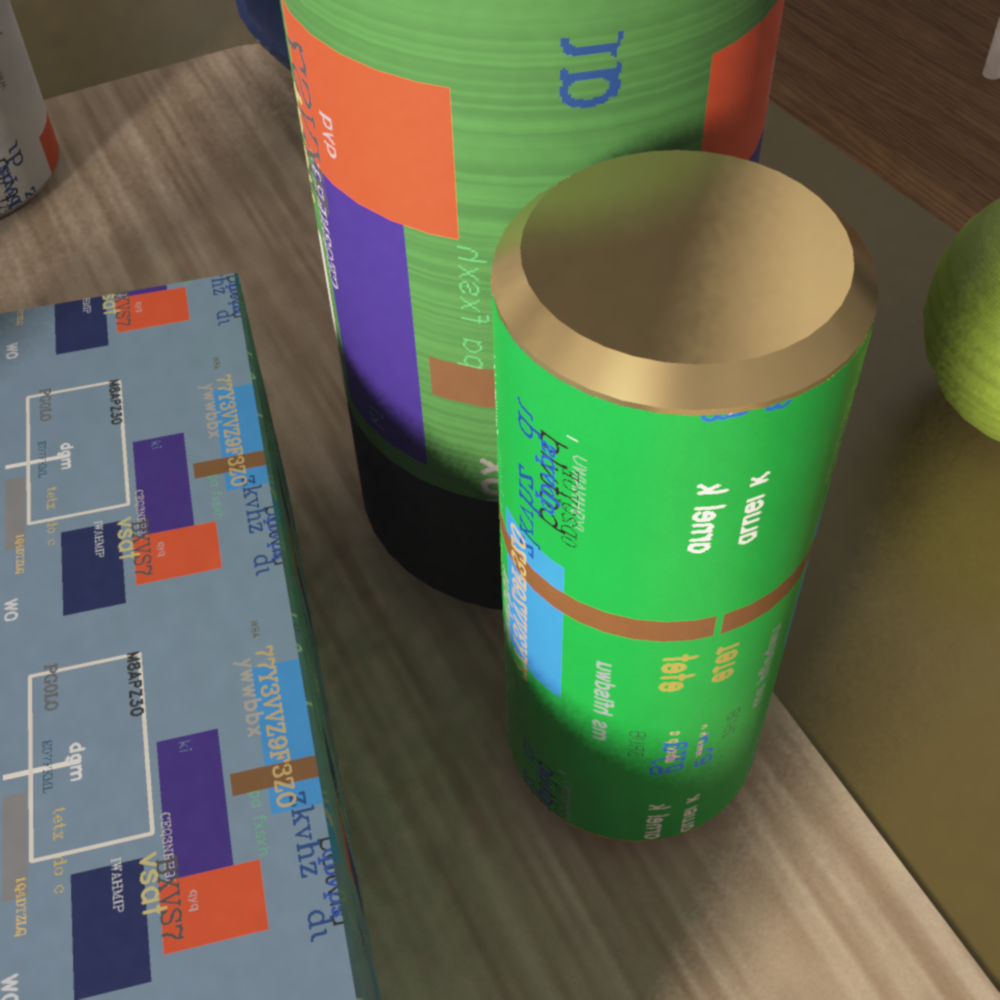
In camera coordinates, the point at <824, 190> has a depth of 397 millimeters.
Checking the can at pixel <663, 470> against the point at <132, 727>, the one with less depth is the can at pixel <663, 470>.
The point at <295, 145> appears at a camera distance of 417 millimeters.
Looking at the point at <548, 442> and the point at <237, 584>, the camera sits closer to the point at <548, 442>.
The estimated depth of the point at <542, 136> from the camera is 196 millimeters.
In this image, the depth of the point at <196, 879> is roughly 180 millimeters.
